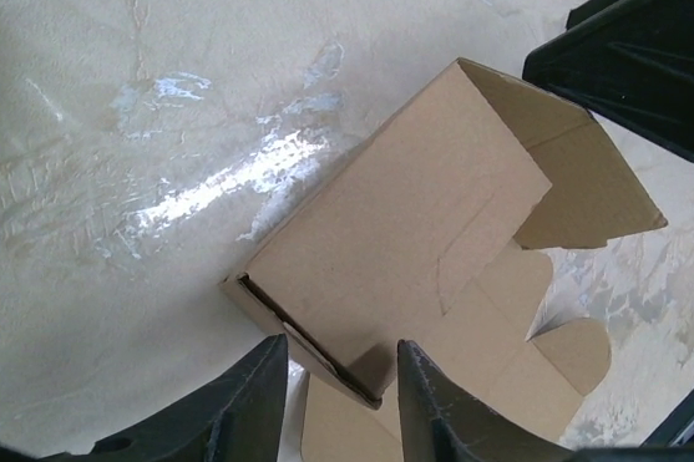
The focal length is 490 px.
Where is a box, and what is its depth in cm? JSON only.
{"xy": [489, 169], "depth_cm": 17.6}
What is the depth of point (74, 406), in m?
0.210
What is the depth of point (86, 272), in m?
0.212
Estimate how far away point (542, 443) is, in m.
0.072
